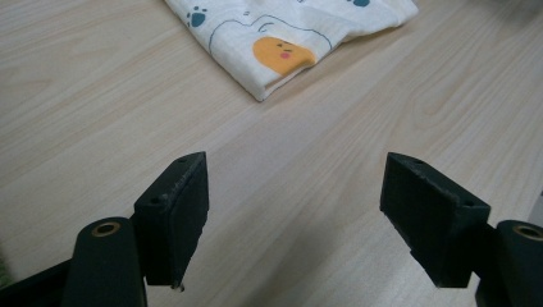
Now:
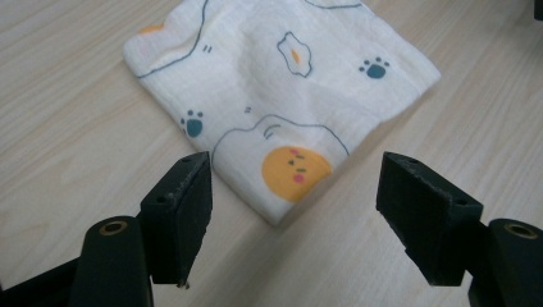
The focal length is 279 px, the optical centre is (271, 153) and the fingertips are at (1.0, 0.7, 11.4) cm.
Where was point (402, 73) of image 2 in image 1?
[384, 4]
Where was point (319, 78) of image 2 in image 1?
[312, 3]
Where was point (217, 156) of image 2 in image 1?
[215, 38]
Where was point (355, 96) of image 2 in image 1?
[342, 15]
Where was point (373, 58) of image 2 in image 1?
out of view
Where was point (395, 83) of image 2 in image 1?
[377, 9]
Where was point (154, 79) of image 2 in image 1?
out of view
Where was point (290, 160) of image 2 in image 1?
[279, 43]
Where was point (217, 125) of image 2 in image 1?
[218, 16]
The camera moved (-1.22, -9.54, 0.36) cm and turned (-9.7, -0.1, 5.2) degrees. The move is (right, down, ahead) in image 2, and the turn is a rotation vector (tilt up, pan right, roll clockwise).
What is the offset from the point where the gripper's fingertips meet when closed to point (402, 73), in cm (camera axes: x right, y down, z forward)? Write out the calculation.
In image 1: (384, 4)
Lens distortion: small
With the camera's turn undone = (384, 4) rotated by (9.7, 0.1, -5.2) degrees = (380, -75)
Shift in y = -75 - 73 = -148 px
Pixels from centre = -75 - 153 = -228 px
Depth = (focal length * move down - pixels from centre * move ahead) / shift = (279 * (-9.54) - (-228) * 0.36) / (-148) = (-2661.66 - (-82.08)) / (-148) = -2579.58 / (-148) = 17.4 cm
Right of the camera = (x - centre x) * depth / focal length = (402 - 271) * 17.4 / 279 = 8.2 cm
Down from the camera = (y - centre y) * depth / focal length = (73 - 153) * 17.4 / 279 = -5.0 cm
From the fingertips = (right, down, depth) - fingertips = (8.2, -5.0, 17.4) - (1.0, 0.7, 11.4) = (7.2, -5.7, 6.0) cm
Between the fingers? no
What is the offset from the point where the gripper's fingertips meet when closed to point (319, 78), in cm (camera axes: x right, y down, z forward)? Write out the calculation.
In image 1: (312, 3)
Lens distortion: small
With the camera's turn undone = (312, 3) rotated by (9.7, 0.1, -5.2) degrees = (300, -68)
Shift in y = -68 - 78 = -146 px
Pixels from centre = -68 - 153 = -221 px
Depth = (focal length * move down - pixels from centre * move ahead) / shift = (279 * (-9.54) - (-221) * 0.36) / (-146) = (-2661.66 - (-79.56)) / (-146) = -2582.1 / (-146) = 17.7 cm
Right of the camera = (x - centre x) * depth / focal length = (319 - 271) * 17.7 / 279 = 3.0 cm
Down from the camera = (y - centre y) * depth / focal length = (78 - 153) * 17.7 / 279 = -4.8 cm
From the fingertips = (right, down, depth) - fingertips = (3.0, -4.8, 17.7) - (1.0, 0.7, 11.4) = (2.0, -5.5, 6.3) cm
Between the fingers? no
